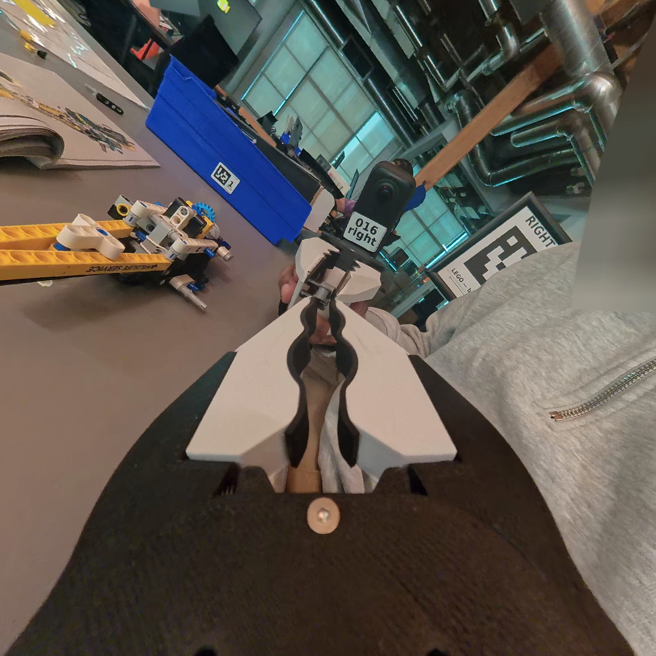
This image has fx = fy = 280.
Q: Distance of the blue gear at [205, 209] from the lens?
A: 8.7 inches.
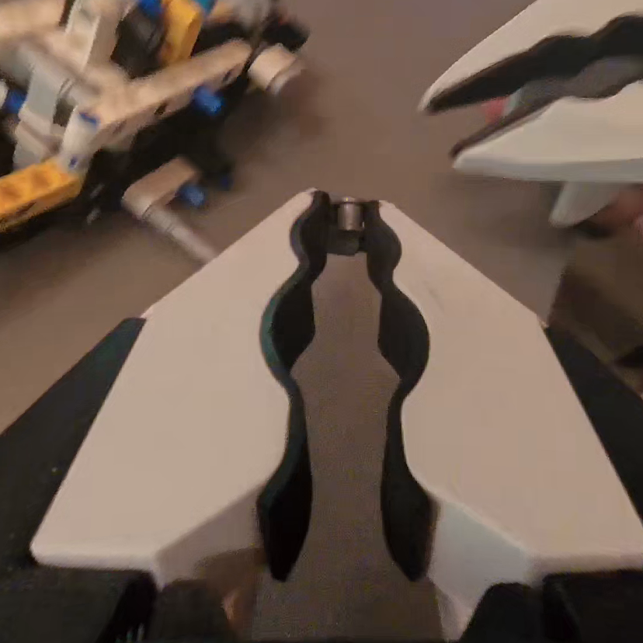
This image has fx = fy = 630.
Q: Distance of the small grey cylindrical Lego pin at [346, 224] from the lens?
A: 5.5 inches.
